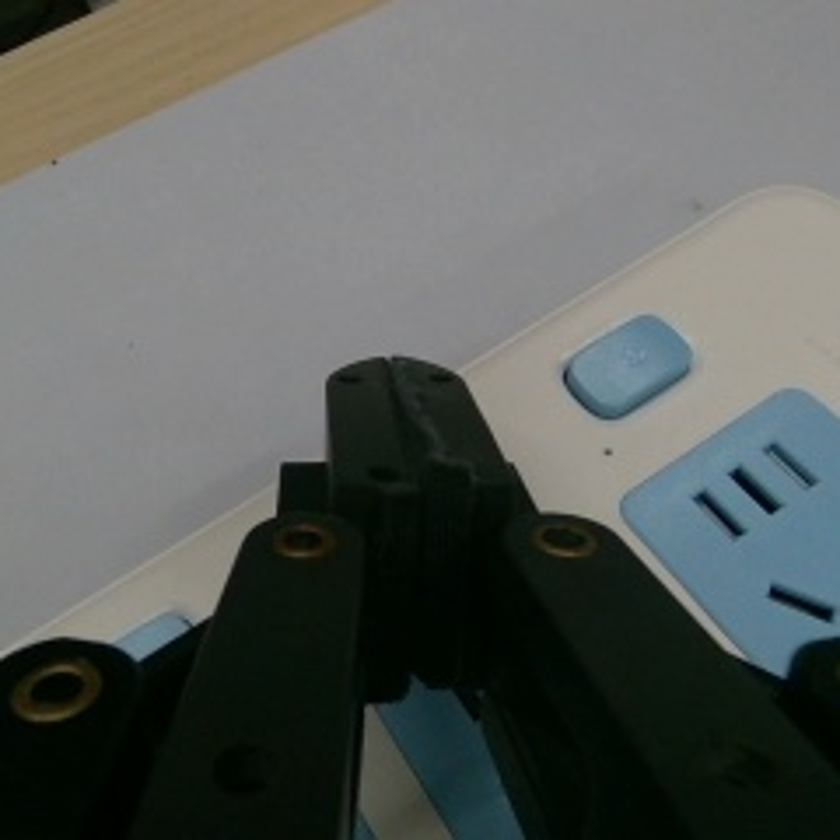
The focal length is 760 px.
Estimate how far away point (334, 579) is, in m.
0.068
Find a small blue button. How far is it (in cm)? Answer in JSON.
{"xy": [631, 362], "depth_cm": 11.5}
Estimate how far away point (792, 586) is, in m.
0.097
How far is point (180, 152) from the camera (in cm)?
20.5
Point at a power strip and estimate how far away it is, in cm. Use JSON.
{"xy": [782, 404], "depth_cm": 10.9}
